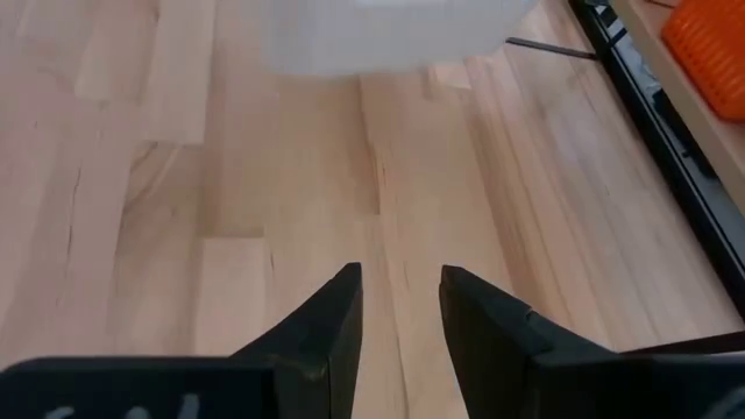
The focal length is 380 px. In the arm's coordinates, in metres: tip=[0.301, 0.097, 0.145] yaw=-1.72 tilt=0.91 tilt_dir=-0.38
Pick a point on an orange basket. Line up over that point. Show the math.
Orange basket: pixel (704, 27)
Where the gripper would land: (316, 359)
Offset right in the image: about 0.222 m
Offset up in the image: about 0.199 m
Image right, in the arm's axes = (cos(yaw), sin(yaw)) = (cos(-1.72), sin(-1.72)) = (-0.149, -0.989)
Image up, in the arm's axes = (-sin(yaw), cos(yaw)) = (0.989, -0.149)
Move = offset right * image right + offset up * image up = 0.222 * (-0.149, -0.989) + 0.199 * (0.989, -0.149) = (0.164, -0.249) m
New position = tip + move = (0.301, 0.097) + (0.164, -0.249) = (0.465, -0.152) m
Distance to move = sqrt(0.164^2 + (-0.249)^2) = 0.298 m
Lined up to begin with (within 0.02 m)? 0.298 >= 0.02, so no
